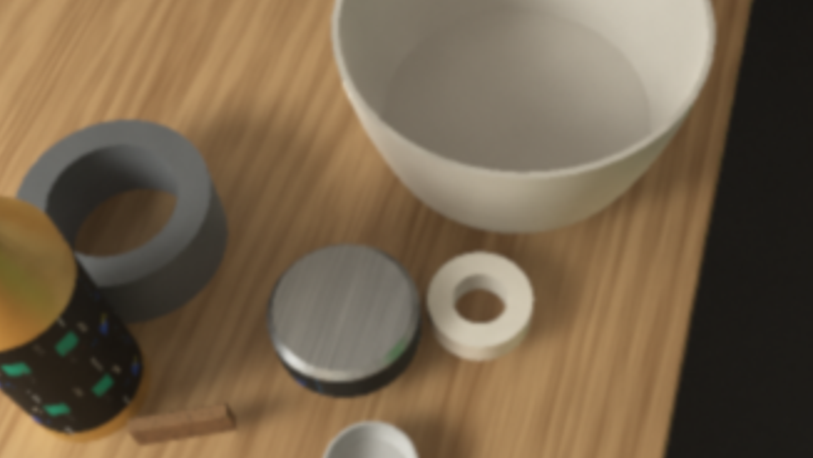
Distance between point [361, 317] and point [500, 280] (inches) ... 3
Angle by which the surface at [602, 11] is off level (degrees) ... 74
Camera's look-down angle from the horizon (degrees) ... 59
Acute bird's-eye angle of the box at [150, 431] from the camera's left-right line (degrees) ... 8
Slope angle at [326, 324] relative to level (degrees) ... 0
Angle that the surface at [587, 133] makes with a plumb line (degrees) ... 90
